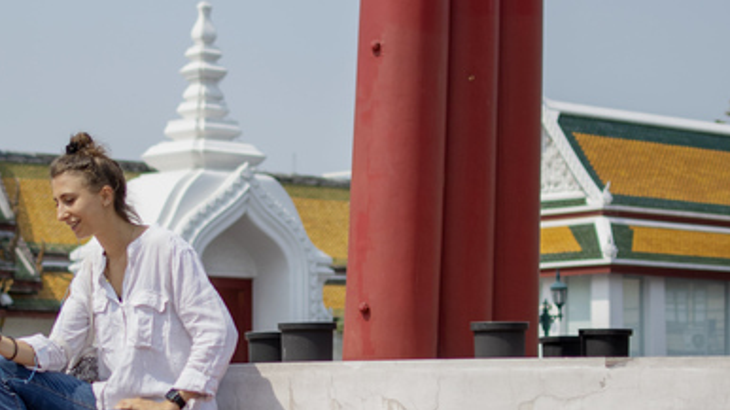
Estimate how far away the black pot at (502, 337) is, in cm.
622.7
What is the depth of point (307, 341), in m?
7.113
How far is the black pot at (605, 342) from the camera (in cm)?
649.2
